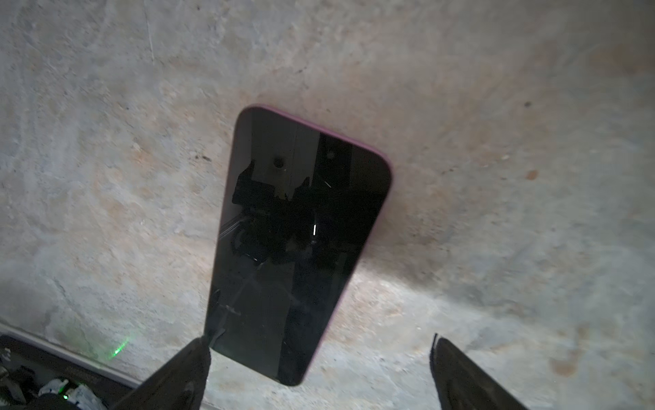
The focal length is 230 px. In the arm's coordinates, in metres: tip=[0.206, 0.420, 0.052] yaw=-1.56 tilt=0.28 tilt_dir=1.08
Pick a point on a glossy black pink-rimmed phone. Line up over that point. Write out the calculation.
Glossy black pink-rimmed phone: pixel (308, 185)
Spot straight below the gripper: (328, 296)
Gap right in the picture ≈ -0.010 m
Gap up in the picture ≈ 0.058 m
Picture right, in the arm's axes = (cos(yaw), sin(yaw)) = (cos(-1.56), sin(-1.56)) = (0.011, -1.000)
Picture up, in the arm's axes = (-sin(yaw), cos(yaw)) = (1.000, 0.011)
Move = gap right × picture right + gap up × picture up = -0.010 × (0.011, -1.000) + 0.058 × (1.000, 0.011) = (0.058, 0.011) m
Target = tip + move = (0.206, 0.420) + (0.058, 0.011) = (0.264, 0.431) m
Distance to move = √(0.058² + 0.011²) = 0.059 m
Lined up before moving (within 0.02 m)? 0.059 ≥ 0.02, so no
